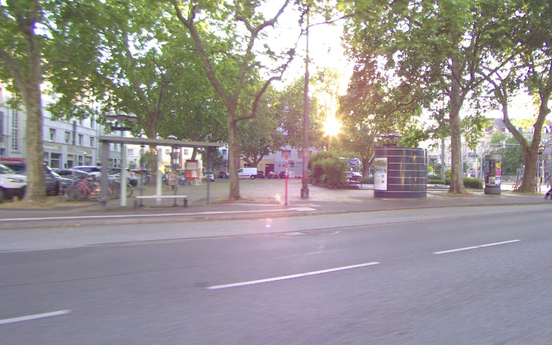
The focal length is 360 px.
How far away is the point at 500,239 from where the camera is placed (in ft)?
25.6

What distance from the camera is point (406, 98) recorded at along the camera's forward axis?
30.4 m

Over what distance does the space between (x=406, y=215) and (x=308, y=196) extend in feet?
22.5

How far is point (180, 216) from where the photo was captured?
1185cm

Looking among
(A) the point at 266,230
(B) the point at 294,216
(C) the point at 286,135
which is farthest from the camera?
(C) the point at 286,135

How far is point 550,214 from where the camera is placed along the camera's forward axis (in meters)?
13.1

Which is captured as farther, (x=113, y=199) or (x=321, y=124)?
(x=321, y=124)

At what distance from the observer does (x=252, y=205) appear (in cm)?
1451

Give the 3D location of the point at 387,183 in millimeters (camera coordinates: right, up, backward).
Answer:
(6051, -566, -18825)

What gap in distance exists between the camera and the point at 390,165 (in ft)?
61.7

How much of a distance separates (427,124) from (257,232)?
25.2m

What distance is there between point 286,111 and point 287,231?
6485cm

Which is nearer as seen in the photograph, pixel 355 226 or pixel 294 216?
pixel 355 226

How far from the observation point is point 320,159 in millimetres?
33622

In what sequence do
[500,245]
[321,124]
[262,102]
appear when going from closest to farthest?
[500,245]
[262,102]
[321,124]

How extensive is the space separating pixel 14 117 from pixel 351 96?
40.3 metres

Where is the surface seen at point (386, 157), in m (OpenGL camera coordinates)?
(5.99, 0.77, -18.83)

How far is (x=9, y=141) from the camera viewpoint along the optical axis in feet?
137

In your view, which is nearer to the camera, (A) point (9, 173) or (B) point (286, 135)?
(A) point (9, 173)

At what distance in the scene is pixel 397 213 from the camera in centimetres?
1378

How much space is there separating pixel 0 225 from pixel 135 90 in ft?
73.1

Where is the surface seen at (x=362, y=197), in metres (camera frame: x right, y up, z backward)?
(4.65, -1.28, -18.87)

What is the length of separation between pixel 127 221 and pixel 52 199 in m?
6.24
